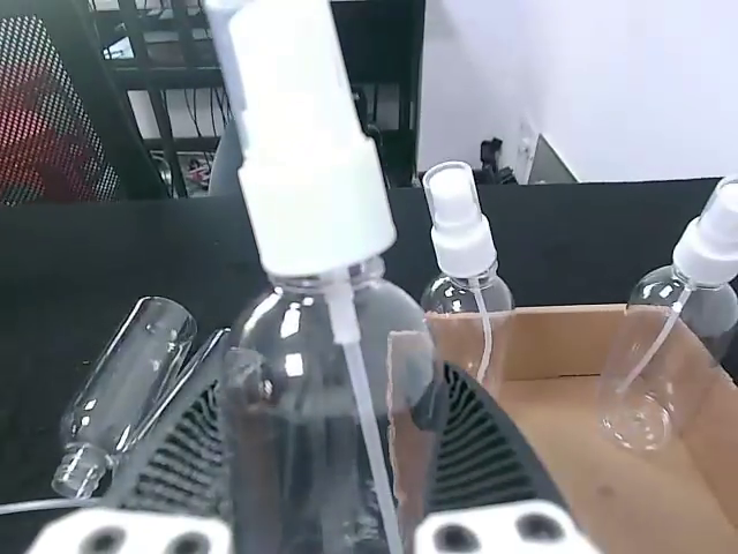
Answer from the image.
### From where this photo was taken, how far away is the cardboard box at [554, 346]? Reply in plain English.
Somewhere near 10.8 inches.

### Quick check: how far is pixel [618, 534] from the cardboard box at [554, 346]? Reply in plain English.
approx 3.5 inches

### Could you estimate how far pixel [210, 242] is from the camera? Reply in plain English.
Roughly 15.1 inches from the viewpoint.

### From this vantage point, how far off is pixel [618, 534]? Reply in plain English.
Depth: 8.8 inches.

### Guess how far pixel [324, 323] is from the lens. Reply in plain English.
Around 3.7 inches.

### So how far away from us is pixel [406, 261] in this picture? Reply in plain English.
14.0 inches or so.

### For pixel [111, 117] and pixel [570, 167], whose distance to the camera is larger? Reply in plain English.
The farther one is pixel [570, 167].

